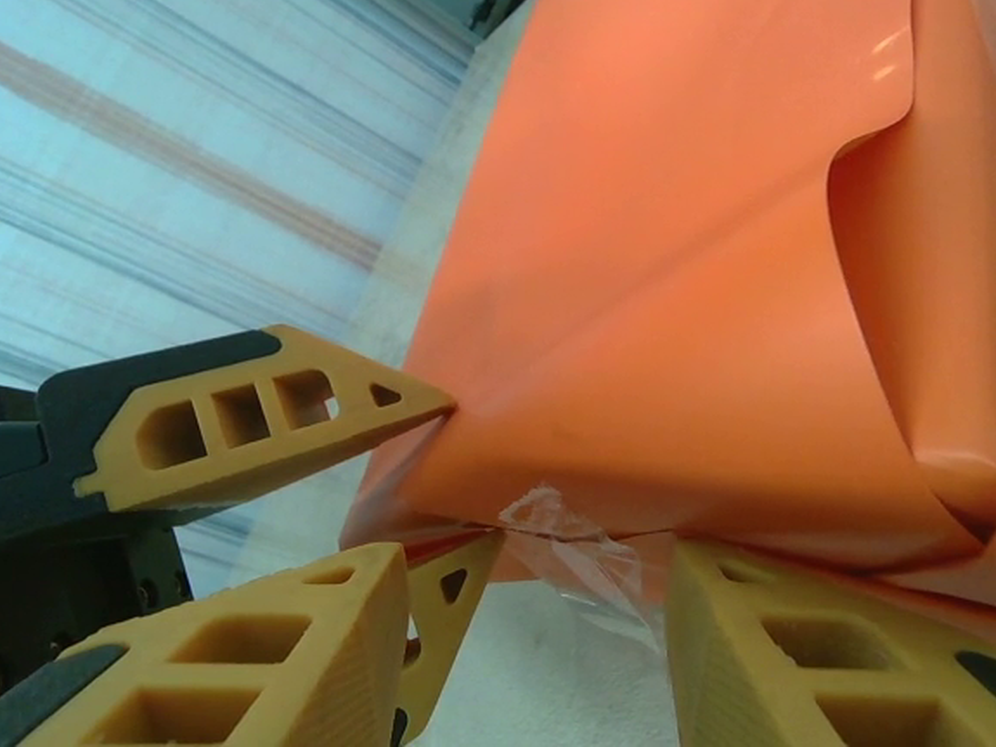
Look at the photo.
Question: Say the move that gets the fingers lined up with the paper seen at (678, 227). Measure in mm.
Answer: Right: 21 millimeters; up: 39 millimeters.

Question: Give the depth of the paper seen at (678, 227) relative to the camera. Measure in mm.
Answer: 104 millimeters.

